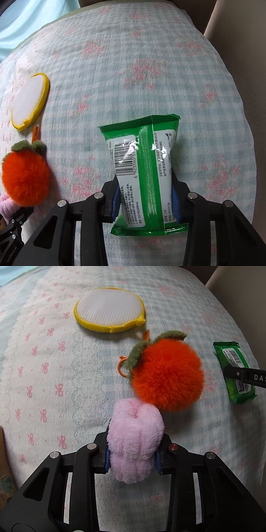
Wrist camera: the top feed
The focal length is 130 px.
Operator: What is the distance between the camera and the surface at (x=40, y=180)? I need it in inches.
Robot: around 4.1 in
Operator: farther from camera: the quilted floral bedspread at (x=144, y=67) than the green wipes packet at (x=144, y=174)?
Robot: yes
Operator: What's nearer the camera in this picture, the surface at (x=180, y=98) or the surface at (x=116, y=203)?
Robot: the surface at (x=116, y=203)
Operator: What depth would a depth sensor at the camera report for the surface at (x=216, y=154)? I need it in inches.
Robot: around 4.5 in
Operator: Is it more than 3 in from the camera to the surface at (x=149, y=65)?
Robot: yes
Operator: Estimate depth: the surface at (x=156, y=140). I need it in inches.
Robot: around 3.8 in
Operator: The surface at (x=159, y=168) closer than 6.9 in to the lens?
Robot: yes
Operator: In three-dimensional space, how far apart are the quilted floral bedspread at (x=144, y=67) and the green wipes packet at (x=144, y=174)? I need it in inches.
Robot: around 5.2 in
